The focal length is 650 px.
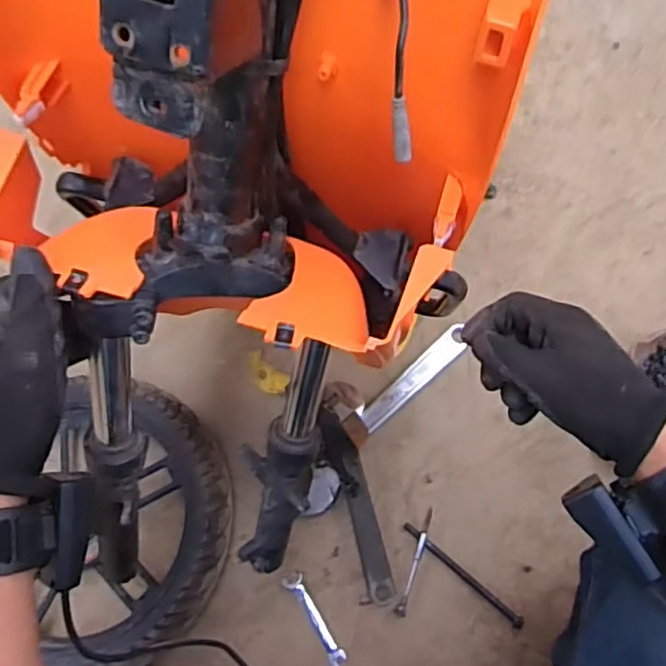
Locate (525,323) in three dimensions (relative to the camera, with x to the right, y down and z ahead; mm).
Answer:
(130, -6, 432)

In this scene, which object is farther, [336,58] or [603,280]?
[603,280]

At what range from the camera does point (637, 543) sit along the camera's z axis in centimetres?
38.7

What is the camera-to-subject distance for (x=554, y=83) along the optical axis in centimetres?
107.4

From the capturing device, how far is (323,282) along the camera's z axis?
43.0cm

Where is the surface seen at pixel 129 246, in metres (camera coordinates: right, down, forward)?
(-0.129, -0.054, 0.426)

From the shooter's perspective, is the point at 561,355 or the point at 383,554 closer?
the point at 561,355

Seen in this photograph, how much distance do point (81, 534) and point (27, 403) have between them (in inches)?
4.02

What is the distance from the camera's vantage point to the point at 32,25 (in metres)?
0.415

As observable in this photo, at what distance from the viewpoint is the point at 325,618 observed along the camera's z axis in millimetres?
823

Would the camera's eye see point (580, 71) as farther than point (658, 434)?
Yes

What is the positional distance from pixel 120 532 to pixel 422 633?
421 millimetres

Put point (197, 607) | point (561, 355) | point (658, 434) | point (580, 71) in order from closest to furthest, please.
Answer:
point (658, 434), point (561, 355), point (197, 607), point (580, 71)

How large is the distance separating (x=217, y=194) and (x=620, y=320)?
28.25 inches

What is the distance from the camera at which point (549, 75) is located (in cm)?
108.1

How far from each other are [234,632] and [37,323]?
1.961 feet

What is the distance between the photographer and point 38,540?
374 millimetres

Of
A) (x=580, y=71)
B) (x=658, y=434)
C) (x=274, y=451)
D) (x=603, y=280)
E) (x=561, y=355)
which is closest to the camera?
(x=658, y=434)

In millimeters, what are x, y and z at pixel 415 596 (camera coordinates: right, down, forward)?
(106, 338, 816)

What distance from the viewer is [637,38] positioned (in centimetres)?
109.5

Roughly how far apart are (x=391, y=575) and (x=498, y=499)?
0.173 m

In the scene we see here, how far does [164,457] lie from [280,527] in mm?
316

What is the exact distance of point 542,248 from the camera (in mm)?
981
